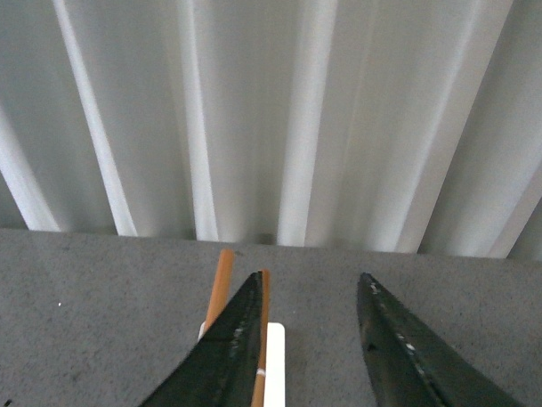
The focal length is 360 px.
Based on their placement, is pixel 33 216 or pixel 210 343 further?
pixel 33 216

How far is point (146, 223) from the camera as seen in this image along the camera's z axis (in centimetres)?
60.8

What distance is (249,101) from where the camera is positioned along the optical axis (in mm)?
493

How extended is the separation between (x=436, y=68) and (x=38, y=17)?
50.6cm

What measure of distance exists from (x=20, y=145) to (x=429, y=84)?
575 millimetres

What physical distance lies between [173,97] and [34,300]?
13.61 inches

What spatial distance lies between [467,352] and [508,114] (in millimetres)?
320

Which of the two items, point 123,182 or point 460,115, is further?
point 123,182

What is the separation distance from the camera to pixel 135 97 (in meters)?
0.49

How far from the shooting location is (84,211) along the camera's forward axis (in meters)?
0.64

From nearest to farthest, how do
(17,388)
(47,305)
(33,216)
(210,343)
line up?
(210,343) → (17,388) → (47,305) → (33,216)

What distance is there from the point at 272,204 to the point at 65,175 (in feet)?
1.14

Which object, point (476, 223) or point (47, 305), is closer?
point (47, 305)

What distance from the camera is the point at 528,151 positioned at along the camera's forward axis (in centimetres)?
47.8

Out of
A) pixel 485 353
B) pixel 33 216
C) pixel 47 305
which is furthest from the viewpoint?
pixel 33 216

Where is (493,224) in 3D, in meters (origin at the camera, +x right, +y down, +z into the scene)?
(0.353, 0.034, 0.554)

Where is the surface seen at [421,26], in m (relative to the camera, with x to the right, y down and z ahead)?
(0.178, -0.209, 0.418)

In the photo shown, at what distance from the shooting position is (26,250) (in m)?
0.58

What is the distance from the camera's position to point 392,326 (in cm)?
7.4

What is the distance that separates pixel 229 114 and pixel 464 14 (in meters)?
0.30

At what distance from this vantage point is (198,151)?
52.4cm

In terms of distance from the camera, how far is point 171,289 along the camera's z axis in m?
0.52

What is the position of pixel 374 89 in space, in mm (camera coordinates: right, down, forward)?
(138, -152, 475)
